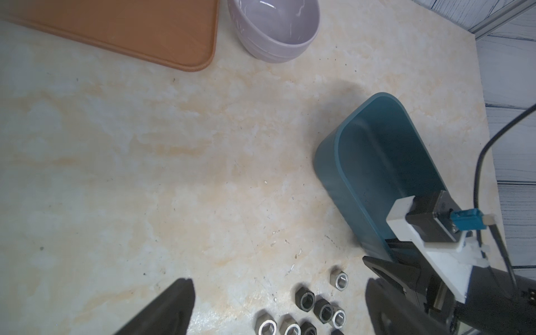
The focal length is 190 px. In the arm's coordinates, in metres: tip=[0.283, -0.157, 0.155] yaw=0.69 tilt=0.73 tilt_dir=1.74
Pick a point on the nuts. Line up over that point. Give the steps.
Nuts: at (322, 310)
Where the gripper would land: (225, 240)
Error right in the picture ≈ 0.137 m
Error up in the picture ≈ -0.098 m
Picture right, in the arm's axes = (cos(yaw), sin(yaw)) = (cos(0.69), sin(0.69)) = (0.771, 0.637)
Picture up, in the arm's axes = (-sin(yaw), cos(yaw)) = (-0.637, 0.771)
Move = error right × picture right + error up × picture up = 0.137 × (0.771, 0.637) + (-0.098) × (-0.637, 0.771) = (0.168, 0.012) m
Target = tip + move = (0.283, -0.157) + (0.168, 0.012) = (0.451, -0.145) m
Distance to move = √(0.168² + 0.012²) = 0.168 m
Lined up to begin with (within 0.02 m)? 0.168 ≥ 0.02, so no
